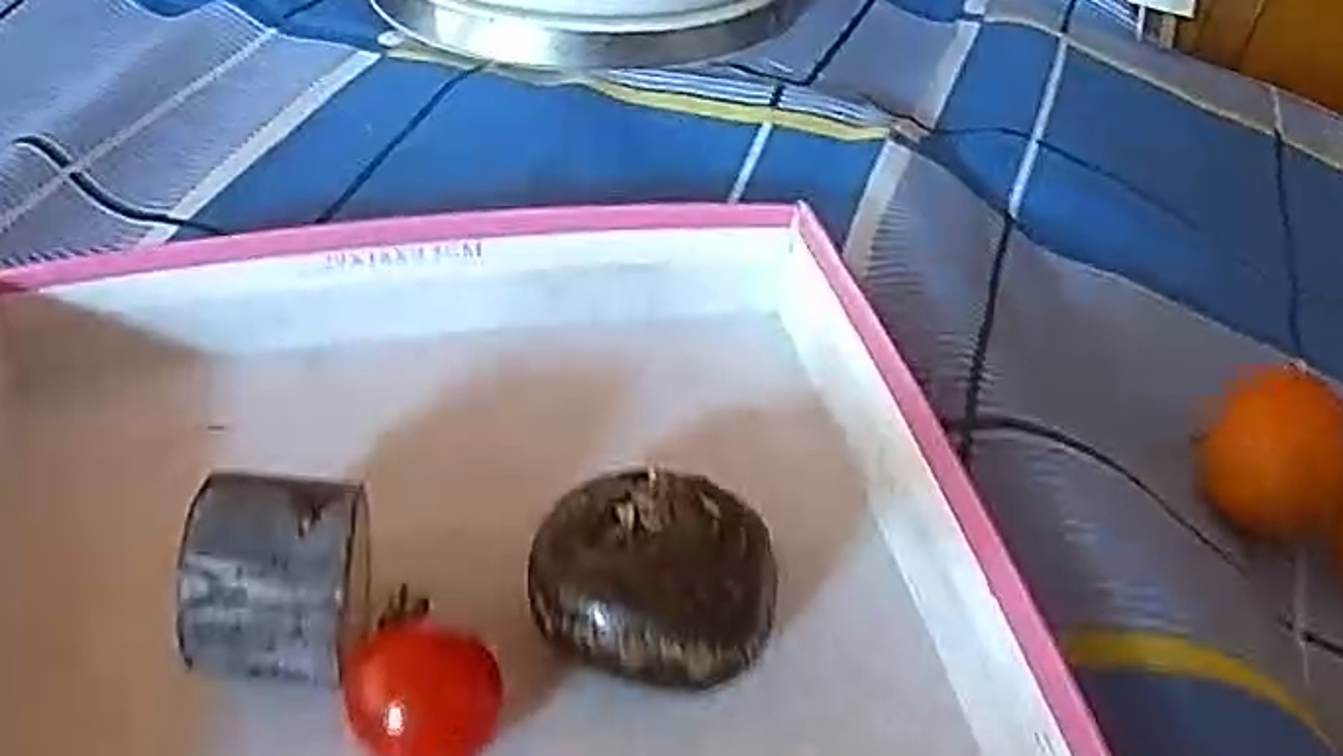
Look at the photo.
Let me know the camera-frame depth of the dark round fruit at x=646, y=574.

~202 mm.

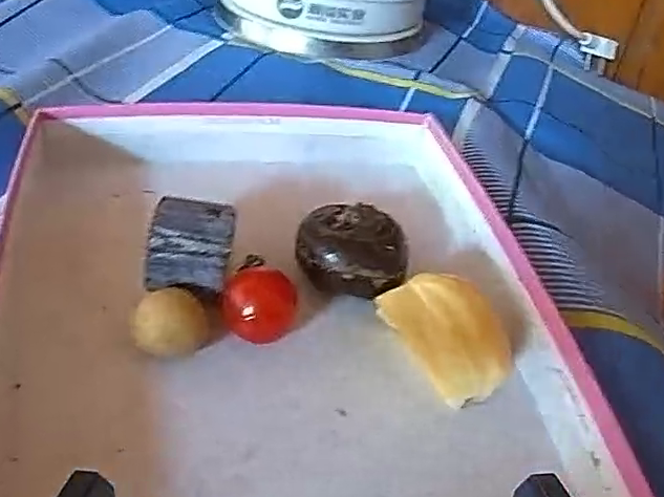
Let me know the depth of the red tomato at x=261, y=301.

~210 mm.

